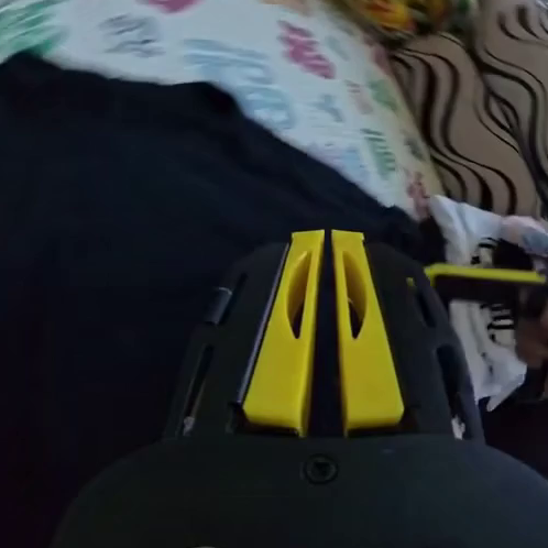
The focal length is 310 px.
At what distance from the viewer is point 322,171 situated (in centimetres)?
39.9

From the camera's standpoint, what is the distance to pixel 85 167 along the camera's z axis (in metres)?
0.22

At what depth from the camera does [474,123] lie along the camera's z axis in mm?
595

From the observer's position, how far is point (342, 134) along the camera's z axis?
455mm

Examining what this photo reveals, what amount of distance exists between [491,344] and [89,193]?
58.0cm

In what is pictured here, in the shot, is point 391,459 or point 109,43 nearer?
point 391,459

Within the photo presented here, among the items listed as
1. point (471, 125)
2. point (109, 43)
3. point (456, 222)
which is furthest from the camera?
point (471, 125)

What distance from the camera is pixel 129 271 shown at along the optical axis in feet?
0.77

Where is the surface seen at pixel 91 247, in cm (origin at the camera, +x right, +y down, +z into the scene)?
(-14.0, -1.6, 21.8)

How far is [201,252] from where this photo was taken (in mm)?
270

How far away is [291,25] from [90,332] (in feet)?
1.85

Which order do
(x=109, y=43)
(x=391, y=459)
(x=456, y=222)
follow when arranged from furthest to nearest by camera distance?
(x=456, y=222) > (x=109, y=43) > (x=391, y=459)

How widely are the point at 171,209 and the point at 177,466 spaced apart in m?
0.24

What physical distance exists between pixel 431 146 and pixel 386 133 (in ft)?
0.67

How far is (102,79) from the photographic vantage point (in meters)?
0.24

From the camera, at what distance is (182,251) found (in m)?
0.26

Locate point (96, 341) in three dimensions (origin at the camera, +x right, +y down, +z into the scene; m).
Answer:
(-0.131, 0.052, 0.211)

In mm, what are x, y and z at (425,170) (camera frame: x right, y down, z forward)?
(353, -239, 638)

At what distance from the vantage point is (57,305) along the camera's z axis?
198mm

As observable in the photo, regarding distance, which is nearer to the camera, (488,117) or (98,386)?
(98,386)

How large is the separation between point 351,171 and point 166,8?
35.4cm

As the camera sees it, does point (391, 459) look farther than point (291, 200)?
No

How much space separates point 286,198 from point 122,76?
222 mm
